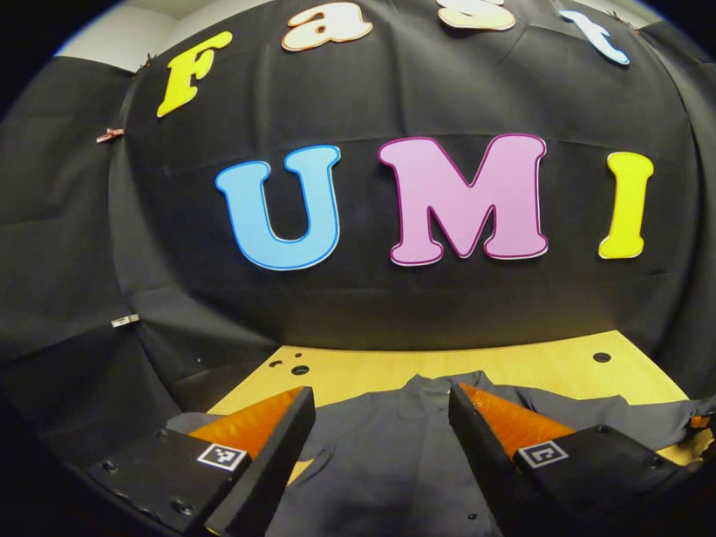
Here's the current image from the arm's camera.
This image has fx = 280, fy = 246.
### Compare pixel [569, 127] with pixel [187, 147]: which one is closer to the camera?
pixel [569, 127]

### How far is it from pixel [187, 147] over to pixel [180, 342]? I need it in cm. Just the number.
69.8

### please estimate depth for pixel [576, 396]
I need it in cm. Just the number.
40.5

